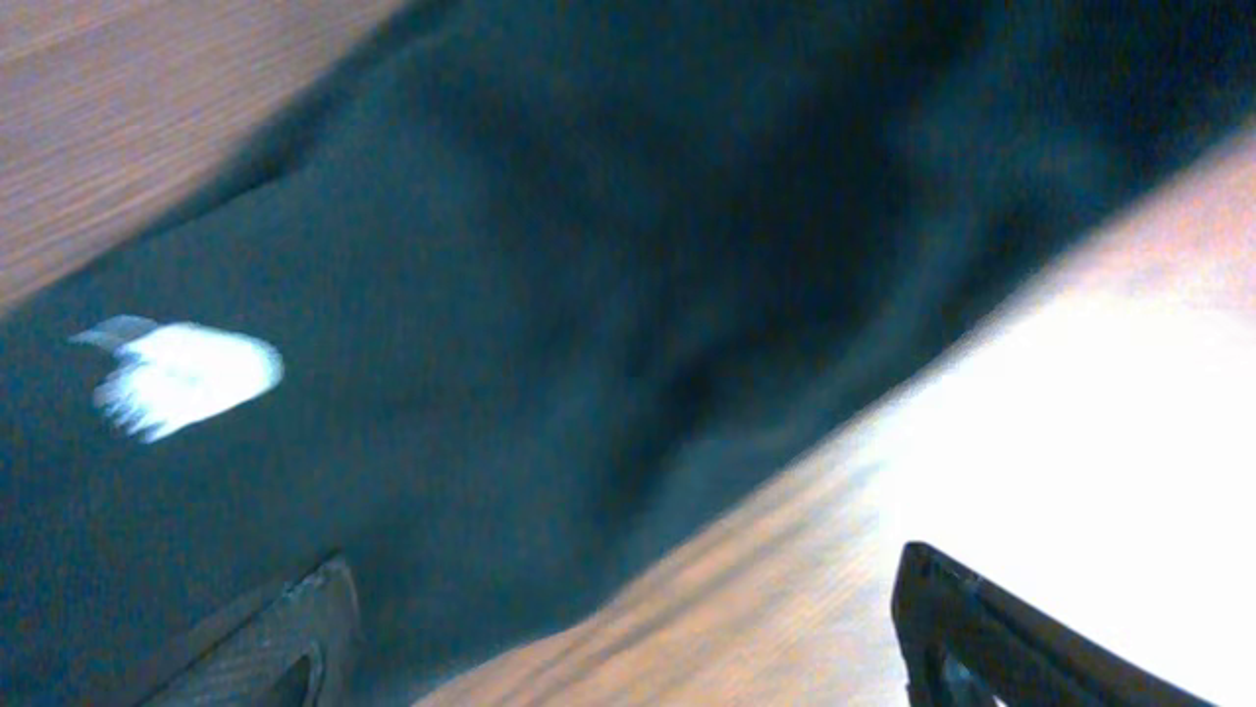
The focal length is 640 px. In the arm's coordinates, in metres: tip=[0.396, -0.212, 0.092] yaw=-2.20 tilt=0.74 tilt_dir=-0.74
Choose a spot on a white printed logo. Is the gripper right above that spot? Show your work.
White printed logo: pixel (199, 370)
Going straight down, the gripper lands at: (590, 559)
Error right in the picture ≈ -0.117 m
Error up in the picture ≈ 0.052 m
Picture right, in the arm's axes = (cos(yaw), sin(yaw)) = (cos(-2.20), sin(-2.20)) = (-0.589, -0.808)
Picture up, in the arm's axes = (-sin(yaw), cos(yaw)) = (0.808, -0.589)
Move = error right * picture right + error up * picture up = -0.117 * (-0.589, -0.808) + 0.052 * (0.808, -0.589) = (0.111, 0.064) m
Goal = tip + move = (0.396, -0.212) + (0.111, 0.064) = (0.507, -0.148) m
Length of the move = sqrt(0.111^2 + 0.064^2) = 0.128 m
Lined up (within 0.02 m)? 0.128 >= 0.02, so no
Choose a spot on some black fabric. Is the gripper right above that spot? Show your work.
Black fabric: pixel (613, 226)
Going straight down, the gripper lands at: (590, 559)
Error right in the picture ≈ 0.003 m
Error up in the picture ≈ 0.108 m
Picture right, in the arm's axes = (cos(yaw), sin(yaw)) = (cos(-2.20), sin(-2.20)) = (-0.589, -0.808)
Picture up, in the arm's axes = (-sin(yaw), cos(yaw)) = (0.808, -0.589)
Move = error right * picture right + error up * picture up = 0.003 * (-0.589, -0.808) + 0.108 * (0.808, -0.589) = (0.085, -0.066) m
Goal = tip + move = (0.396, -0.212) + (0.085, -0.066) = (0.481, -0.278) m
Length of the move = sqrt(0.085^2 + (-0.066)^2) = 0.108 m
Lined up (within 0.02 m)? 0.108 >= 0.02, so no
